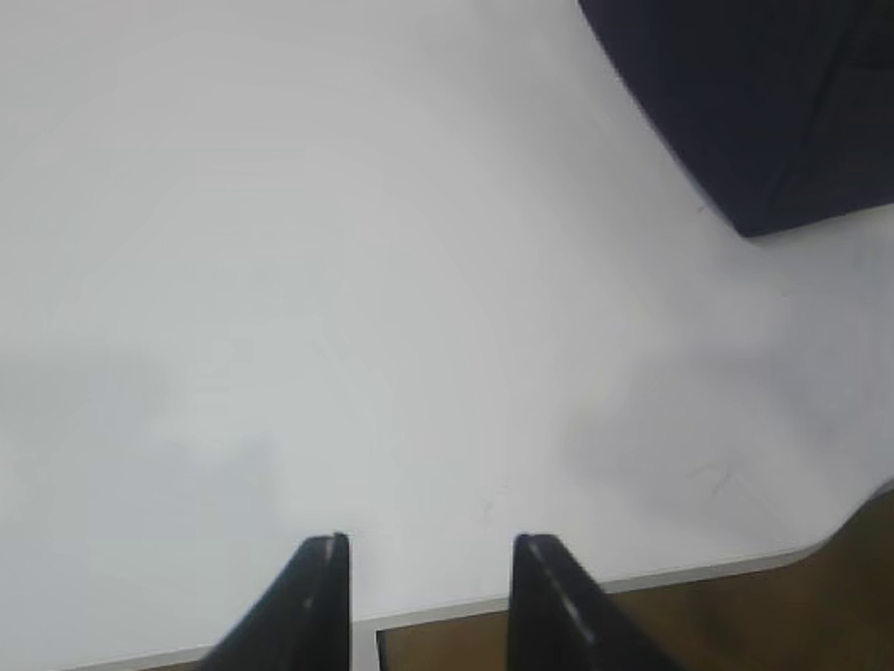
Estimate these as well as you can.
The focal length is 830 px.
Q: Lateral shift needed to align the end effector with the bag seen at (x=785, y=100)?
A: 129 mm right
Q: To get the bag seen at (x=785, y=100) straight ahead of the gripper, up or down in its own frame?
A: up
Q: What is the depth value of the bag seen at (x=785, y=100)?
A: 299 mm
